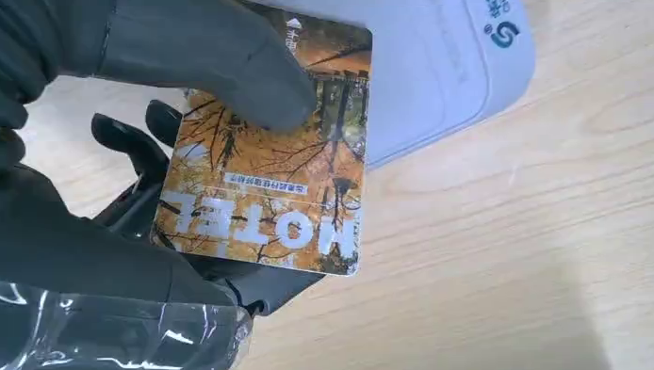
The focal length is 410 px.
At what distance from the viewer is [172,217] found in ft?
0.354

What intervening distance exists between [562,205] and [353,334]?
150mm

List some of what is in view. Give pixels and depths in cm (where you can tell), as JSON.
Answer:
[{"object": "card", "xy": [274, 157], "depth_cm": 11.7}, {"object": "white sensor", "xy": [429, 49]}]

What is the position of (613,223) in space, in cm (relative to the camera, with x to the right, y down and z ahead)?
(15.2, 2.0, 22.6)

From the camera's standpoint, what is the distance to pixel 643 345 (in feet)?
0.960

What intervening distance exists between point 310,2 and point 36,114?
131 millimetres

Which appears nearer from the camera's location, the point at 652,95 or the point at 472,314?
the point at 652,95

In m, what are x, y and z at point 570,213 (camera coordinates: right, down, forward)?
(0.127, 0.015, 0.221)

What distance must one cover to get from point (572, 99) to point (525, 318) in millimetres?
156

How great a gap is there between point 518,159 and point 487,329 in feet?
0.442

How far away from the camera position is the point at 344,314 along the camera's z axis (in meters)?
0.266

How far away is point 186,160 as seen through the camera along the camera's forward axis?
0.114 metres

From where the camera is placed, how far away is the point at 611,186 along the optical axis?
211mm

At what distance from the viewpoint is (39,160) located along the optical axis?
185 millimetres

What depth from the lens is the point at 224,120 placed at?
11.9 centimetres

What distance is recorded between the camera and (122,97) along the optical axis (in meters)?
0.167

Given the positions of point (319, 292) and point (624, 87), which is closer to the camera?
point (624, 87)
